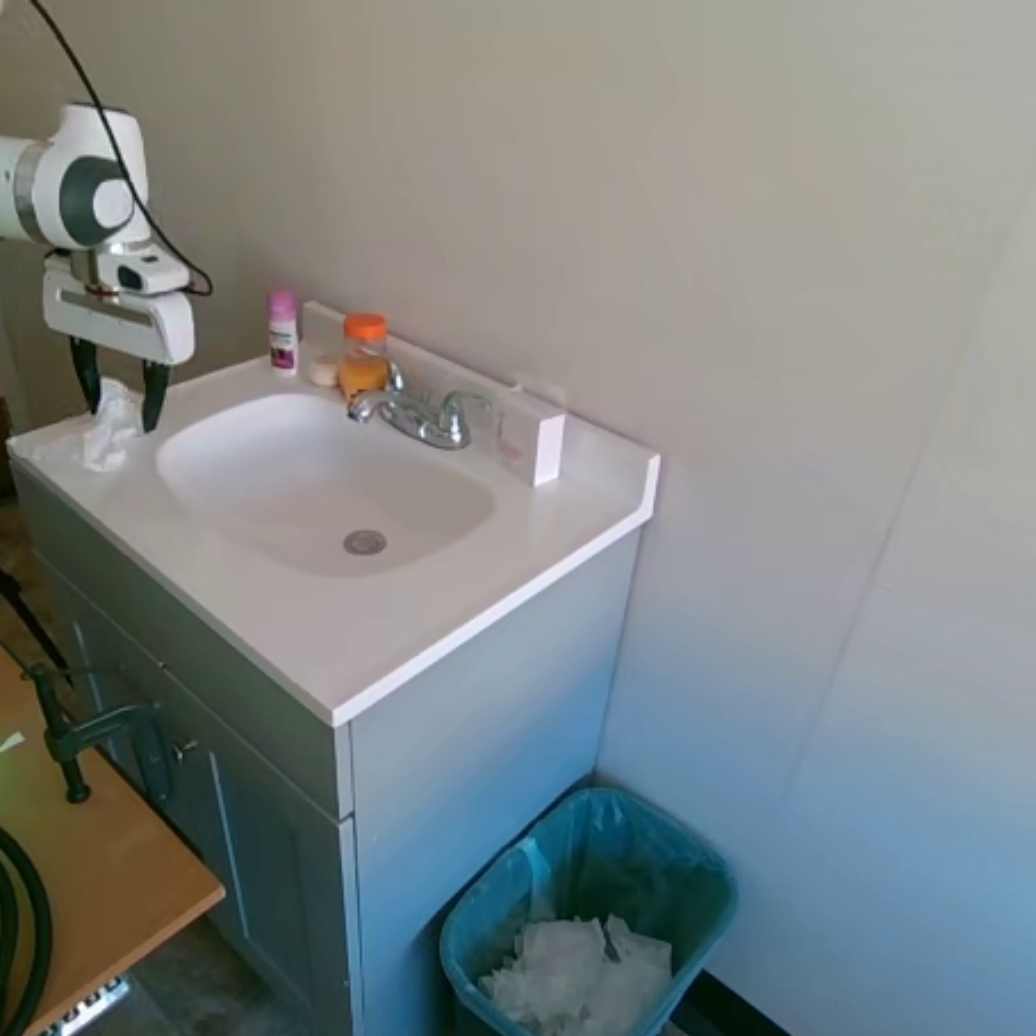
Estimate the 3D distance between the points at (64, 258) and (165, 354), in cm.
17.7
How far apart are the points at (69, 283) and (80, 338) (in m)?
0.066
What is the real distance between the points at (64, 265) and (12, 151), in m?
0.193
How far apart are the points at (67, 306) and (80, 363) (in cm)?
7.0
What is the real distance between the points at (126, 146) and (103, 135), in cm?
3.0
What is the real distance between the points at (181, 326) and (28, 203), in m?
0.195
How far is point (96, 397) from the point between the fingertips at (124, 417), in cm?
4.3
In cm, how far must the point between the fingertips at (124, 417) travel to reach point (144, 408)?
5.4
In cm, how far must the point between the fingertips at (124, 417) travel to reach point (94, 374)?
6.1
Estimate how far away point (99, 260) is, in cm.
95.2
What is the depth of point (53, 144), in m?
0.851
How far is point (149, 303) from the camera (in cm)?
96.4
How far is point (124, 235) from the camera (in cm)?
95.2
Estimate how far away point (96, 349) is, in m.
1.071
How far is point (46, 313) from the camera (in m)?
1.052
